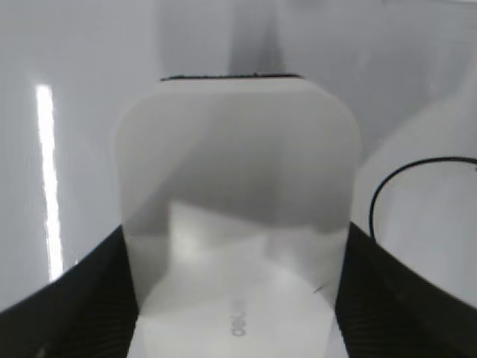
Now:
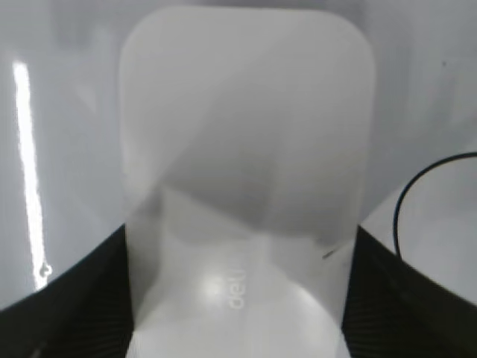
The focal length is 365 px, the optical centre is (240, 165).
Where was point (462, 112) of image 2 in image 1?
[422, 123]
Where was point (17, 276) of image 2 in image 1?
[49, 268]
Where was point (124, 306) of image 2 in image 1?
on the gripper
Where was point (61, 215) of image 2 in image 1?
[88, 214]
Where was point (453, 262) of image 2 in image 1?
[426, 255]
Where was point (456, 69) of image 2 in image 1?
[414, 87]
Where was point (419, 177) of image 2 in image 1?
[390, 179]
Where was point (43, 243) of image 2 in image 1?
[72, 239]
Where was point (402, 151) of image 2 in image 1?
[373, 157]
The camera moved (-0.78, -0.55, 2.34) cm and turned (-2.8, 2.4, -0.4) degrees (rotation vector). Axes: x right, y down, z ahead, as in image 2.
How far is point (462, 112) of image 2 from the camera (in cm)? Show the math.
Same point in image 1: (422, 123)
Lens distortion: small
Corrected for the turn = (422, 123) rotated by (2.8, -2.4, 0.4) degrees = (405, 107)
Disparity in x = 405 - 462 = -57 px
Pixels from centre = 405 - 240 = 165 px
Depth = (focal length * move right - pixels from centre * move ahead) / disparity = (365 * (-0.78) - 165 * 2.34) / (-57) = (-284.7 - 386.1) / (-57) = -670.8 / (-57) = 11.8 cm
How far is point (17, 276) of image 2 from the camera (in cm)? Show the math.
Same point in image 1: (49, 268)
Lens distortion: small
Corrected for the turn = (49, 268) rotated by (2.8, -2.4, 0.4) degrees = (31, 250)
Disparity in y = 250 - 276 = -26 px
Pixels from centre = 250 - 165 = 85 px
Depth = (focal length * move down - pixels from centre * move ahead) / disparity = (365 * (-0.55) - 85 * 2.34) / (-26) = (-200.75 - 198.9) / (-26) = -399.65 / (-26) = 15.4 cm
